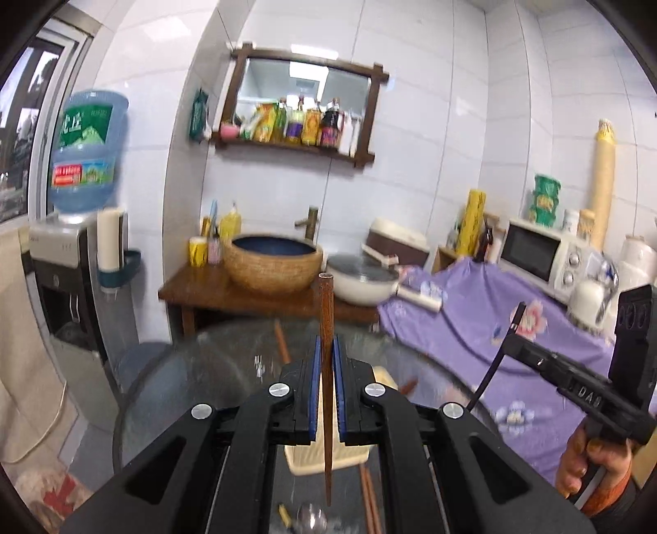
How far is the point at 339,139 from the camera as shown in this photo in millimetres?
981

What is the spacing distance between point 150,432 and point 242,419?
1.347 ft

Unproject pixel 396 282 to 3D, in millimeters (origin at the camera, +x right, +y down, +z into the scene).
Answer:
(247, 22, 887)

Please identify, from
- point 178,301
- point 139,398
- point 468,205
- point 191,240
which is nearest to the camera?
point 139,398

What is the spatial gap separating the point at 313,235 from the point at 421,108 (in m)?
0.900

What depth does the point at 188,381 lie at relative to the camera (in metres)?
0.421

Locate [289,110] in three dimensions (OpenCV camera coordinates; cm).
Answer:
(-17.0, -73.3, 93.1)

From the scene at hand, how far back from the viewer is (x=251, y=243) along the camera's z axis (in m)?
1.034

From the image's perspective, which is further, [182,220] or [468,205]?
[468,205]

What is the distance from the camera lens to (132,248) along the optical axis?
706 mm

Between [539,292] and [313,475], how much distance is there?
97.3cm

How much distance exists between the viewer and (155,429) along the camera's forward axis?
0.290 metres

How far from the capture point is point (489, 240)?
100.9cm

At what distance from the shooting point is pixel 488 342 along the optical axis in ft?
2.487

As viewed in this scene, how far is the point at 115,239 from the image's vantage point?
0.510m

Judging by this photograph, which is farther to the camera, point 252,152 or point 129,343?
point 252,152

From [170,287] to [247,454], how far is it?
89.8 cm
